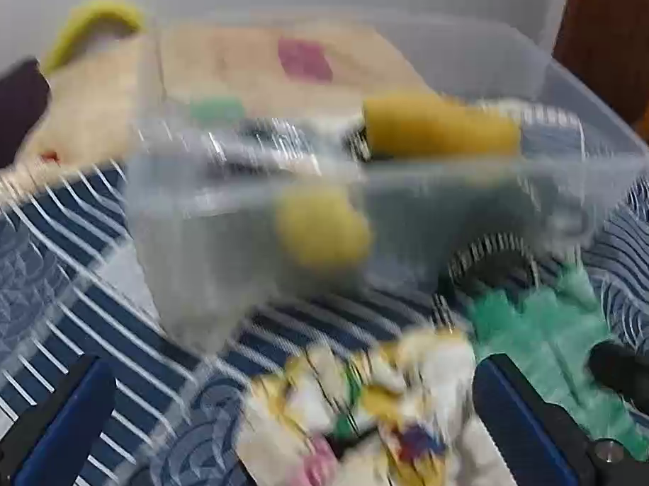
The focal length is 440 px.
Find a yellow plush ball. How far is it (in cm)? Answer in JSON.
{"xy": [319, 228], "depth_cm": 15.2}
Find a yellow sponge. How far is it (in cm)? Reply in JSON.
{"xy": [436, 126], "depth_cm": 17.9}
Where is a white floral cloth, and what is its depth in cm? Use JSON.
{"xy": [387, 457], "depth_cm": 10.9}
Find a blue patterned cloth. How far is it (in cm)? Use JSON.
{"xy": [24, 288], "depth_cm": 18.2}
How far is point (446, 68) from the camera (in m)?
0.290
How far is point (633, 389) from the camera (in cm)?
10.2
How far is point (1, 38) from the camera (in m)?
1.113
